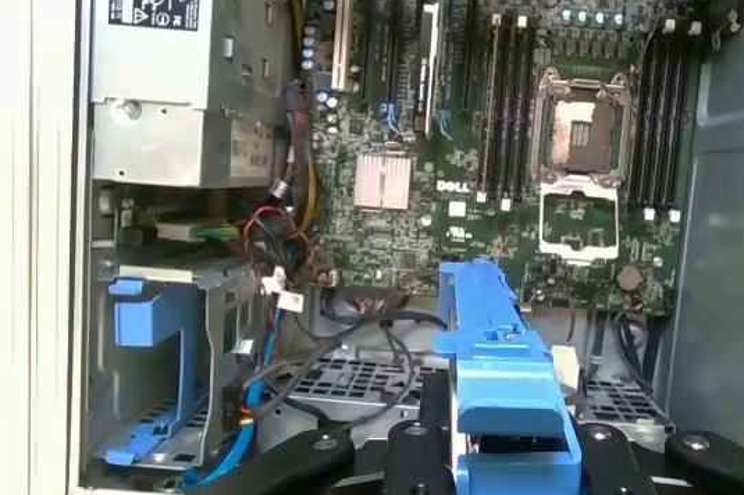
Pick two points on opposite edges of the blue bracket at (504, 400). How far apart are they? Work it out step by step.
True span ≈ 2.0 cm
Endpoints: (457, 408), (560, 392)
Span in pixels = √((560 - 457)² + (408 - 392)²) = 104 px
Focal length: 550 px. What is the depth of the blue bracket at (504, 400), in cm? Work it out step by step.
Depth = focal length · true span / span in pixels = 550 · 2.0 / 104 = 10.6 cm
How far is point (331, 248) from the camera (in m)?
0.465
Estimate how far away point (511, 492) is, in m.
0.097
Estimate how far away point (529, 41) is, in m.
0.440
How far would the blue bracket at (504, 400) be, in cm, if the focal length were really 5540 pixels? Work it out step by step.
Depth = focal length · true span / span in pixels = 5540 · 2.0 / 104 = 106.5 cm
